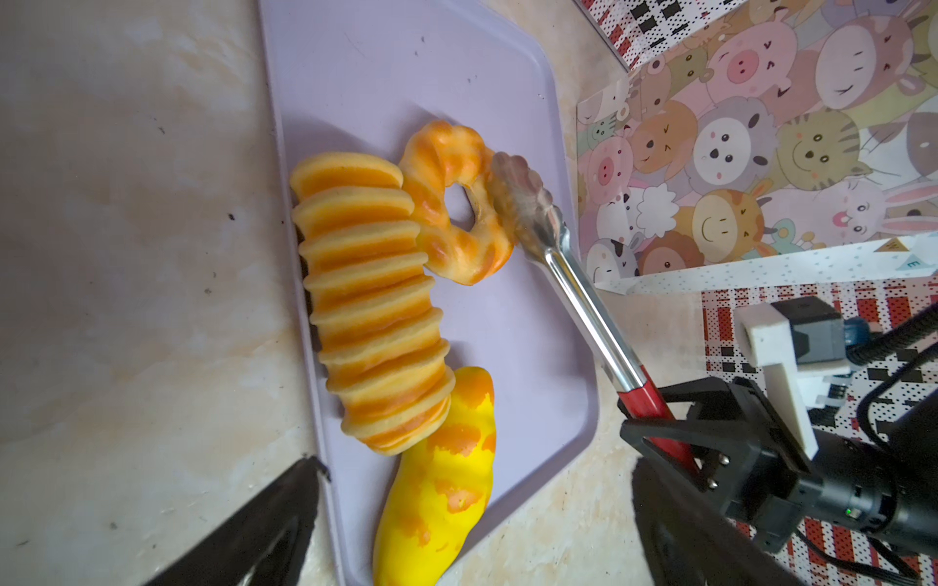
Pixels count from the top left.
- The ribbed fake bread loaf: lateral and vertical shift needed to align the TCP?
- Left by 0.046 m, up by 0.005 m
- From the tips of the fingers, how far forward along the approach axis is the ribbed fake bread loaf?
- 0.075 m
